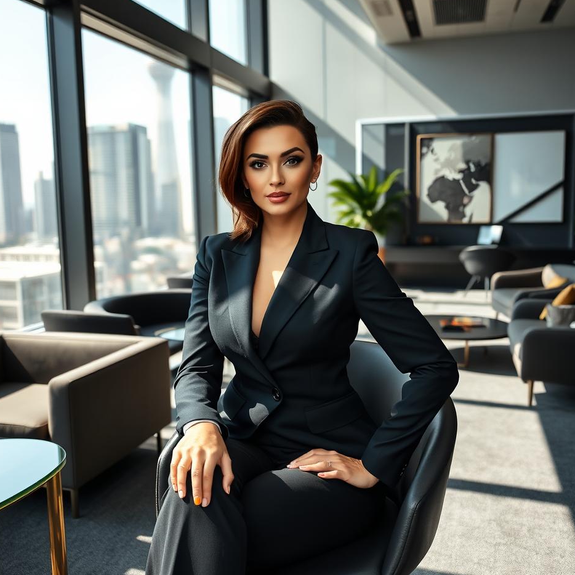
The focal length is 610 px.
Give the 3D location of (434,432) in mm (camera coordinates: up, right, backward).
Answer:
(-334, 339, -1418)

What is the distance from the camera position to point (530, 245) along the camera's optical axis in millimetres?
9565

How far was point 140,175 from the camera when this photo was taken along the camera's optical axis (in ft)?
19.4

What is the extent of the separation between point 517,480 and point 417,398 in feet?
6.17

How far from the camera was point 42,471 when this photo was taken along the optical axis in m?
1.84

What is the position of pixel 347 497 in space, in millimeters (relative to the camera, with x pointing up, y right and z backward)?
(-469, 134, -1373)

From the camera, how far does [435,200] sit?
32.4 ft

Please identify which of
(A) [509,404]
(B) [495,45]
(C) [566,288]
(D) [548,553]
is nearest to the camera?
(D) [548,553]

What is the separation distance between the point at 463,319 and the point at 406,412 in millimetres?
4030

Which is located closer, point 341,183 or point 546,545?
point 546,545

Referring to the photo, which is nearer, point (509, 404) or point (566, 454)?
point (566, 454)

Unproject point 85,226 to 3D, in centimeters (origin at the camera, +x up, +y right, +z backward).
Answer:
(48, -158, -478)

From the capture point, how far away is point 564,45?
9108 millimetres

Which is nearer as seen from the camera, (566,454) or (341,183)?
(566,454)

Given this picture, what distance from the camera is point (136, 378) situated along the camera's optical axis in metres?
2.99

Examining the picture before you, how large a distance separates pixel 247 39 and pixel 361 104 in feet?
6.82

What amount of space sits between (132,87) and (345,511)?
532 cm

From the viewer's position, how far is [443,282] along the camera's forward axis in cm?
994

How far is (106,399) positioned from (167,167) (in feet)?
13.9

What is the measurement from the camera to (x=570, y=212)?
370 inches

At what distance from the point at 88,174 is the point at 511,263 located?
5690mm

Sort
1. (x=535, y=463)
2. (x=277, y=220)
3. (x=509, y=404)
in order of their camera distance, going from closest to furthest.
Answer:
1. (x=277, y=220)
2. (x=535, y=463)
3. (x=509, y=404)

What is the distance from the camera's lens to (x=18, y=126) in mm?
4346
